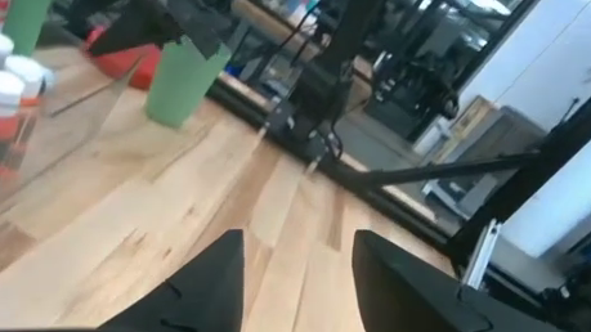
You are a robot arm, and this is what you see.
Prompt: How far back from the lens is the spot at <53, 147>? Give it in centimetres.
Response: 35.1

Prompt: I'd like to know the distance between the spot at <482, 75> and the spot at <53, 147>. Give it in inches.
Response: 166.0

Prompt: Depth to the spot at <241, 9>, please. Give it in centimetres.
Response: 204.8

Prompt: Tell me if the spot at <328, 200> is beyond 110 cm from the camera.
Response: Nope.

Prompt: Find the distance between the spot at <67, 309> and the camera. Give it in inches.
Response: 10.9

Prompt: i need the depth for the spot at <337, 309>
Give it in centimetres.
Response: 46.0

